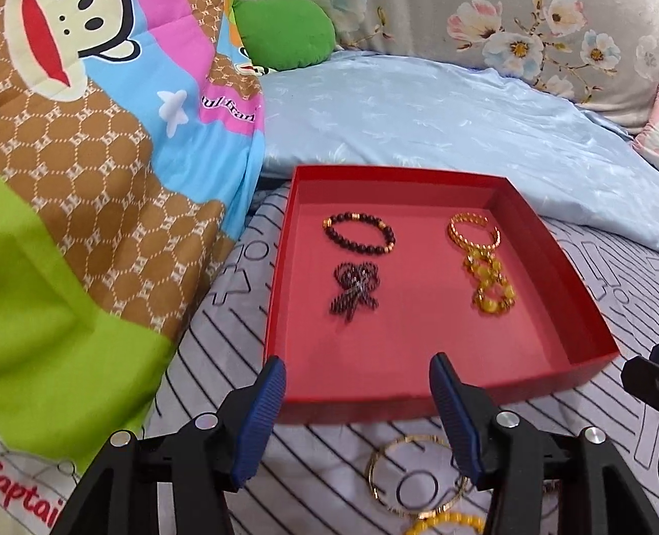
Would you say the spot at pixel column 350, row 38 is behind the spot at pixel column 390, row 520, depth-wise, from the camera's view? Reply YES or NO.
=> YES
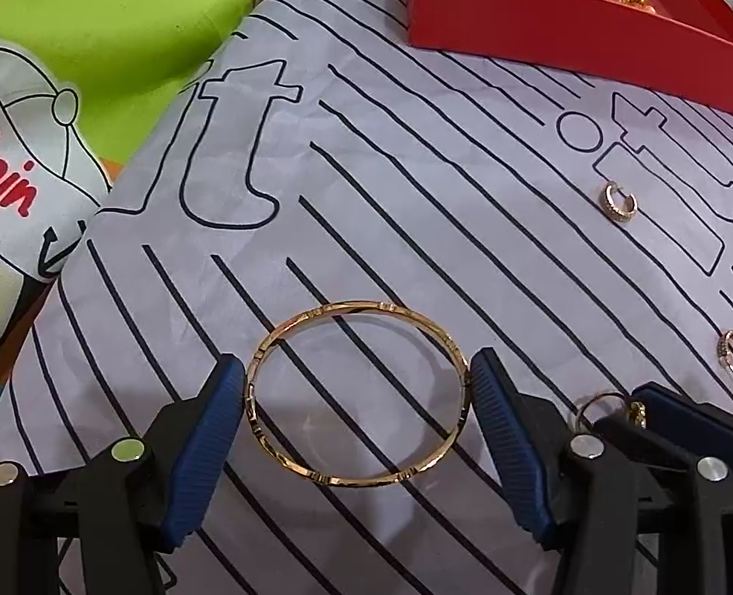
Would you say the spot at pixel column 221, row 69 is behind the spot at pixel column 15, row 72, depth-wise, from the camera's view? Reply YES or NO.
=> YES
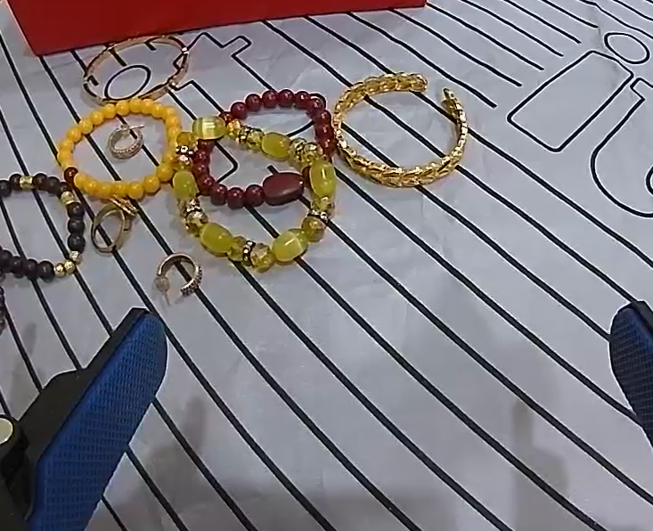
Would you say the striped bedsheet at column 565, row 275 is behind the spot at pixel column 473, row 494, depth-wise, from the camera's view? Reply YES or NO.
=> YES
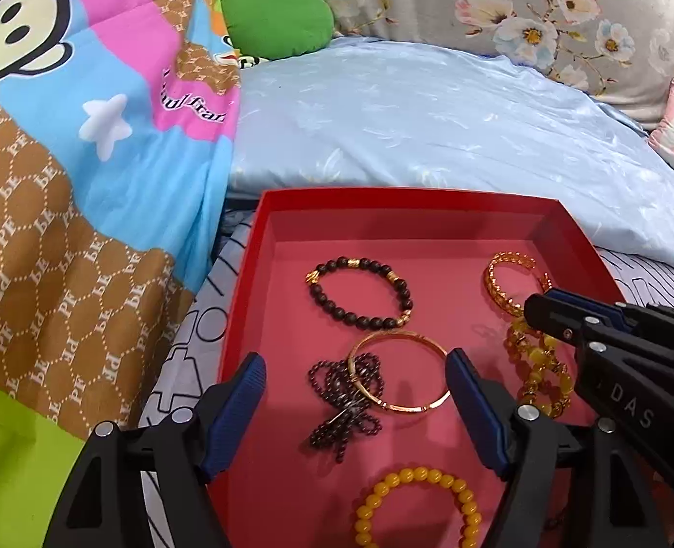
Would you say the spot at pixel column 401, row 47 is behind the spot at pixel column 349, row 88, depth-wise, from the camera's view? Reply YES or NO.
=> YES
